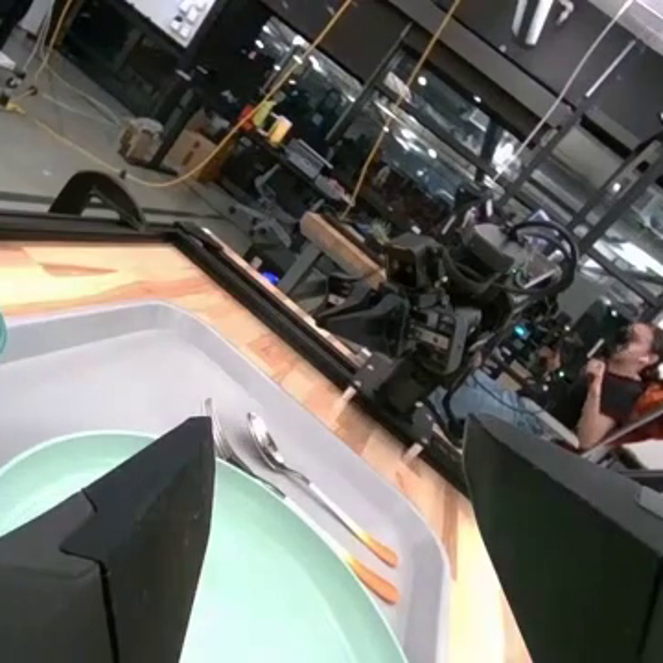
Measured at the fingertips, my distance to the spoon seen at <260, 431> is 40 cm.
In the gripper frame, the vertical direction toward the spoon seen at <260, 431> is down.
